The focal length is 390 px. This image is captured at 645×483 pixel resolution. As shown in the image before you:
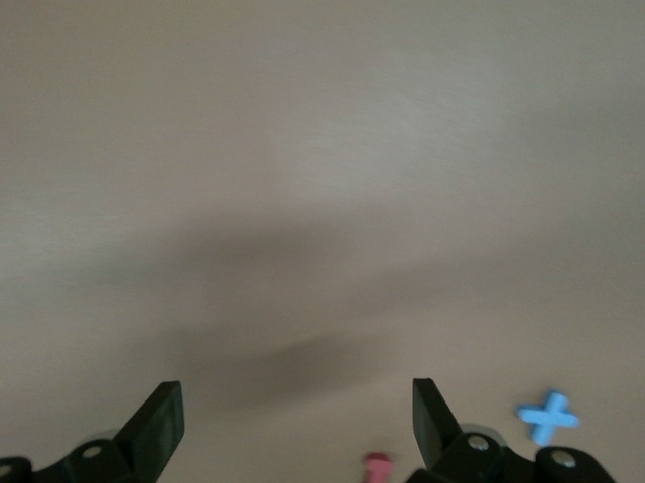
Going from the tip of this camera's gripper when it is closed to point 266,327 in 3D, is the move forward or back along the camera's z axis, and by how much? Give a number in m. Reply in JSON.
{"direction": "forward", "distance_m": 0.087}

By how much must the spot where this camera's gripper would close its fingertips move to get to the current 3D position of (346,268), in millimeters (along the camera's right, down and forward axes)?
(24, -44, 83)

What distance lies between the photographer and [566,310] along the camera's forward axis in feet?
0.831

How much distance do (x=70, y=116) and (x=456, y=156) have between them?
23.5cm

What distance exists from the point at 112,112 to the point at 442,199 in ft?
0.680

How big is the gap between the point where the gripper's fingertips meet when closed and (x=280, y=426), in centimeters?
11.7

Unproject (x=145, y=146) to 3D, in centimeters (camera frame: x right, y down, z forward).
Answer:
(-10.9, -5.9, 23.5)

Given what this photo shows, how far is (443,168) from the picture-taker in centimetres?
23.9

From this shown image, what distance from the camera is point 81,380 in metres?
0.255

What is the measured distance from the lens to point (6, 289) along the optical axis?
0.247 metres

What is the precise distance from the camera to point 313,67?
9.02 inches

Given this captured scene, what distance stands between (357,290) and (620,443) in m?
0.214

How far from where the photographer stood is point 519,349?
0.257 m

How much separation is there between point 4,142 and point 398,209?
9.58 inches

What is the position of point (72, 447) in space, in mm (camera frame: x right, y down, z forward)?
(-171, 138, 261)

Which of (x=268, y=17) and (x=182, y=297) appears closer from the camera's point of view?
(x=268, y=17)

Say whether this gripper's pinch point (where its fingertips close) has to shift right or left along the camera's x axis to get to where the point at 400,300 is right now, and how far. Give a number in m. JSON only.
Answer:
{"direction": "right", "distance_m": 0.059}

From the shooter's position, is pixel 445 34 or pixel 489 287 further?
pixel 489 287

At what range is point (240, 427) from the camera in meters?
0.260

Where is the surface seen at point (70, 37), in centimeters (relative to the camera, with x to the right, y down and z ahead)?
(-14.9, -12.0, 22.6)

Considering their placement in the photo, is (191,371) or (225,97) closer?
(225,97)

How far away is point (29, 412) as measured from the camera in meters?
0.258

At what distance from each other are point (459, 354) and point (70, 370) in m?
0.257

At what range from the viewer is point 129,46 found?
0.227 m

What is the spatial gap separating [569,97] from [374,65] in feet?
0.394
